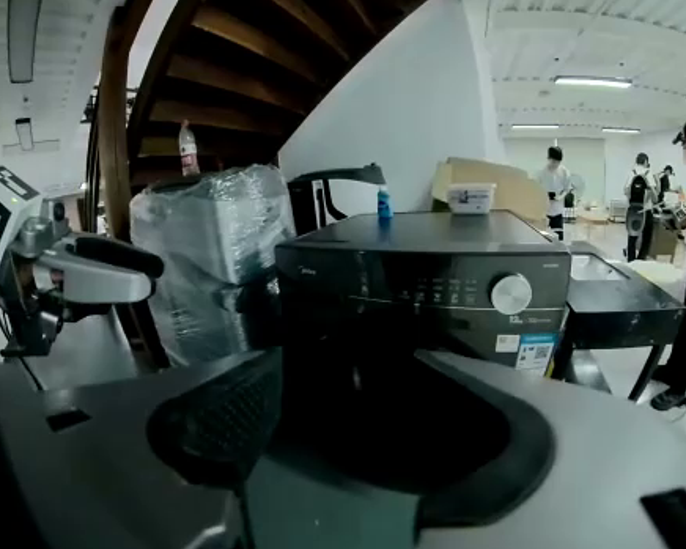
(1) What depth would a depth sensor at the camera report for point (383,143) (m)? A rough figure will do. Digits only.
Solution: 1.59
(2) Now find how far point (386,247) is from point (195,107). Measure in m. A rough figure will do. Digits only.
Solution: 1.52
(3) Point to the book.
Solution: not in the image
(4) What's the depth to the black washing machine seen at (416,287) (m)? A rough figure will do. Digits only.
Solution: 0.40
